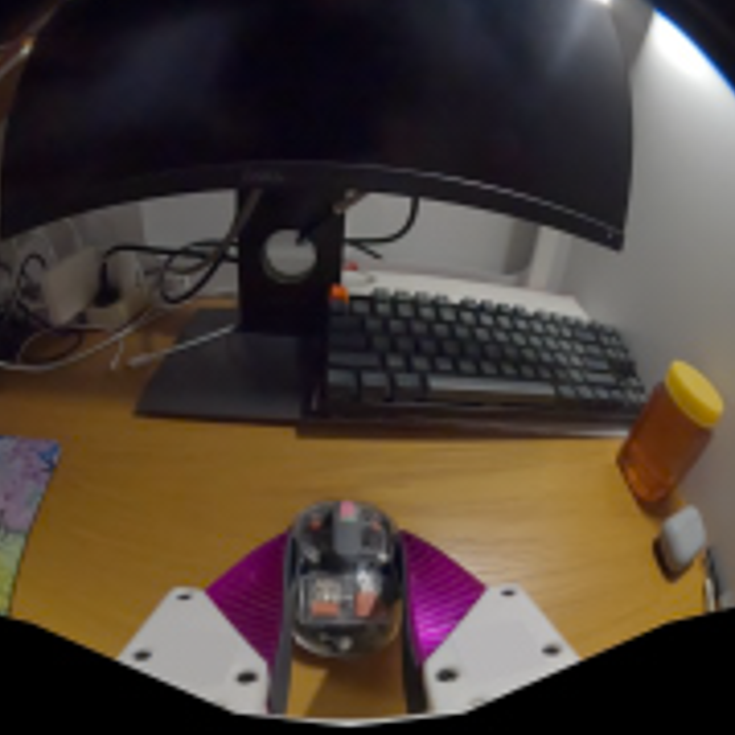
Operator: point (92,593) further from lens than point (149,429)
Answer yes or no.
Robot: no
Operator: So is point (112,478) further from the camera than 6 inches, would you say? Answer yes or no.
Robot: yes
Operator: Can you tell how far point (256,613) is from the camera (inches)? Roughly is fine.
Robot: 3 inches
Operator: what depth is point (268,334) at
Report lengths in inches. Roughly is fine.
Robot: 14 inches
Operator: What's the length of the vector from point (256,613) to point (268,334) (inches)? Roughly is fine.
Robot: 12 inches
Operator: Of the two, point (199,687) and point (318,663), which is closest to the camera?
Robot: point (199,687)
